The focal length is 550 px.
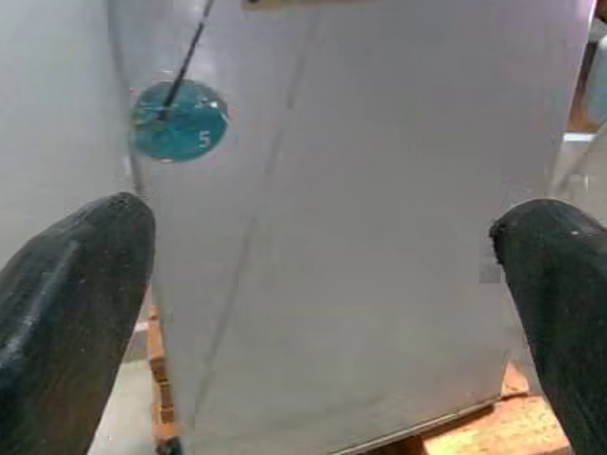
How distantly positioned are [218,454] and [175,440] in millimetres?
55

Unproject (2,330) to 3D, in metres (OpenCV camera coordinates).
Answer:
(-0.033, 0.011, 0.061)

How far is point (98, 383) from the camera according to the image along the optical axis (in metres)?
0.081

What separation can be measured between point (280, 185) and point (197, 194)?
0.244 feet

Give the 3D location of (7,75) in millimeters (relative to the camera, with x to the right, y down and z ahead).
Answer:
(-459, -236, 827)

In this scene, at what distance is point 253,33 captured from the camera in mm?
418

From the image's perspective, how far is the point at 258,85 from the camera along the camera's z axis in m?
0.441

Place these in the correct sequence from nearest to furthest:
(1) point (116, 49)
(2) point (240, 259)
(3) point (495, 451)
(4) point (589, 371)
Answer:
(4) point (589, 371) → (1) point (116, 49) → (2) point (240, 259) → (3) point (495, 451)

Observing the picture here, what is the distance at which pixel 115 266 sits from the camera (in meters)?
0.084

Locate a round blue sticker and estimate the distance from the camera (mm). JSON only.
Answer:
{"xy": [179, 120], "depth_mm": 434}

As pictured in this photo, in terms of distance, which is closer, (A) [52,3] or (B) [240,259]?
(B) [240,259]

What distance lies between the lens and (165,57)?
0.407 m

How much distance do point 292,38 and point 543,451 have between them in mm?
650

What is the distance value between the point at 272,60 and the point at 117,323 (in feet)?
1.234

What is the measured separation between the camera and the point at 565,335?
8.4 cm

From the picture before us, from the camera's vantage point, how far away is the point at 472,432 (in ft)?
2.597

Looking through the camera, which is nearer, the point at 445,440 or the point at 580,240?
the point at 580,240

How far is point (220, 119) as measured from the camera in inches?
17.50
